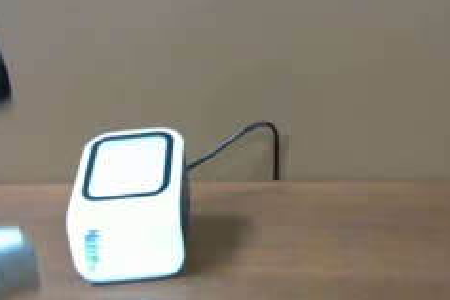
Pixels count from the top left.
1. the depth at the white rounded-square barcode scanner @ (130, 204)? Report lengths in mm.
482 millimetres.
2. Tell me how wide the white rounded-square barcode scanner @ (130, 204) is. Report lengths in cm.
9.4 centimetres.
